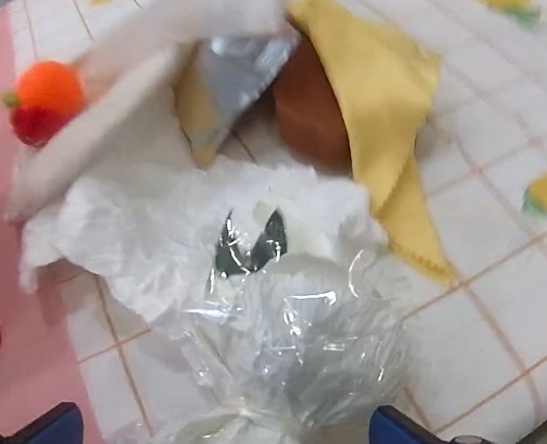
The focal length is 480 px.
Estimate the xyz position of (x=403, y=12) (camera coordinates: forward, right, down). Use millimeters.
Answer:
(322, 95, -154)

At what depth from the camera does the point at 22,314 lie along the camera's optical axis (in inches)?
8.26

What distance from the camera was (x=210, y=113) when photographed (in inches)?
9.16

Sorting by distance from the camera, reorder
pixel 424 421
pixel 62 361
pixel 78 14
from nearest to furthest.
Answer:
pixel 424 421 → pixel 62 361 → pixel 78 14

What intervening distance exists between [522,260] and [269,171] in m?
0.128

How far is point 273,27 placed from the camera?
0.191 m

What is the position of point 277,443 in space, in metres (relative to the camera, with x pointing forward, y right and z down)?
(0.115, 0.002, 0.056)

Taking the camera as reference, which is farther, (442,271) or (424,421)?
(442,271)

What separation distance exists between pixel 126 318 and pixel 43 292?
4.9cm

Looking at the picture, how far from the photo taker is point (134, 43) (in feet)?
0.816

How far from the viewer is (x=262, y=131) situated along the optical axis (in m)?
0.257

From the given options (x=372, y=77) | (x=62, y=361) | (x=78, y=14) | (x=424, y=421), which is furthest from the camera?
(x=78, y=14)

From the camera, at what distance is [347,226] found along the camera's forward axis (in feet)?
0.682

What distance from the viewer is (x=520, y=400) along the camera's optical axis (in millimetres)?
165

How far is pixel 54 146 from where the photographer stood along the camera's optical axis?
0.662 feet

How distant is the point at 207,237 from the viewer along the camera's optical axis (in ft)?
0.691

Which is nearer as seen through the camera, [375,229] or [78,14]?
[375,229]

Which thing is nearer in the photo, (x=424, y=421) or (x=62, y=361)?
(x=424, y=421)

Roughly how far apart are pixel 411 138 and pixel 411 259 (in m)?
0.059

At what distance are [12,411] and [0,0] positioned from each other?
1.561 m

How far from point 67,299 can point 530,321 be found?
20.8 cm

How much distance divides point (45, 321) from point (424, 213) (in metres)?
0.184

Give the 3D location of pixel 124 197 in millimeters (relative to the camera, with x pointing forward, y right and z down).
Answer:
(203, -64, -11)
